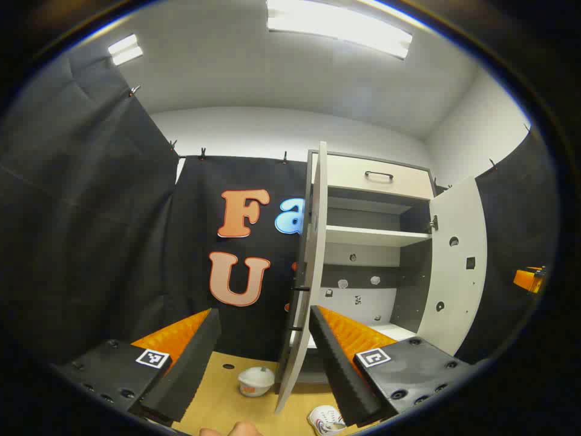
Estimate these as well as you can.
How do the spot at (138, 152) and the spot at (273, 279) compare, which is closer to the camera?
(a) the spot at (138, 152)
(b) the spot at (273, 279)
(a) the spot at (138, 152)

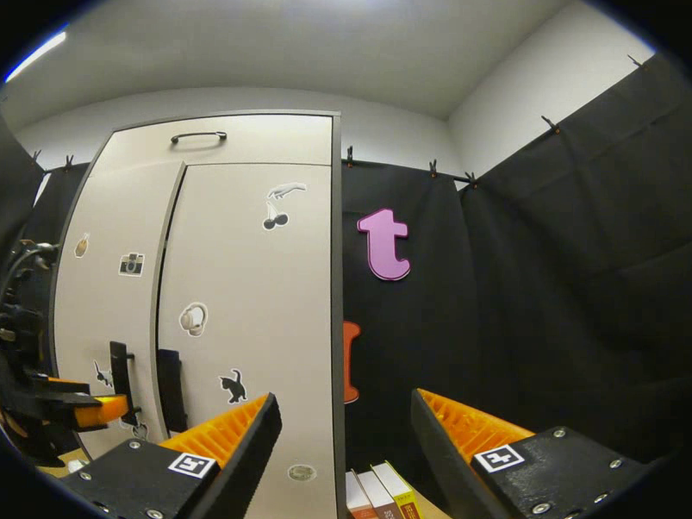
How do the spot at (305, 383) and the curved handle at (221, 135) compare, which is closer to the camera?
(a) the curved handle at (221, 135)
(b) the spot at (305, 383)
(b) the spot at (305, 383)

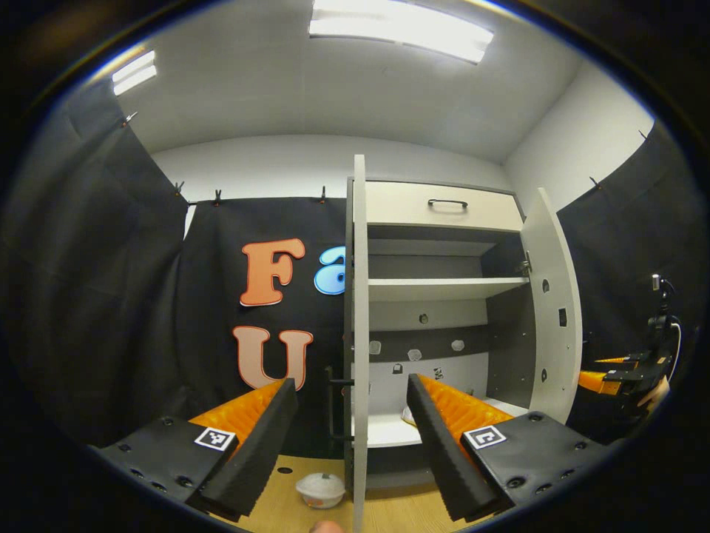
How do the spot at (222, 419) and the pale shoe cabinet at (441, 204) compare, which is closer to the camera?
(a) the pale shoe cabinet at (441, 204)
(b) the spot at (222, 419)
(b) the spot at (222, 419)

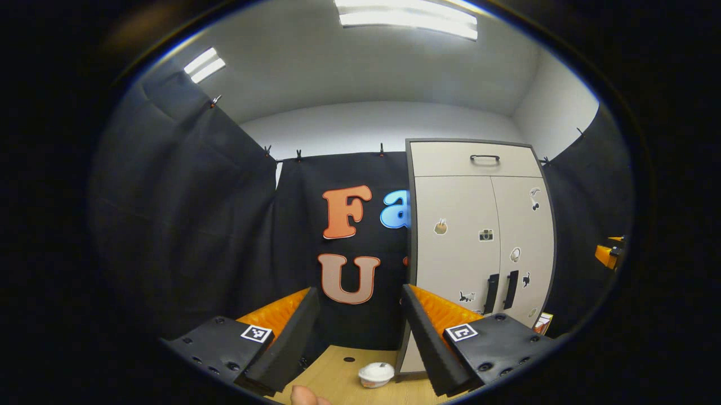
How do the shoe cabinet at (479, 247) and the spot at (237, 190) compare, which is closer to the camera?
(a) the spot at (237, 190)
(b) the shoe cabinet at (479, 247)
(b) the shoe cabinet at (479, 247)

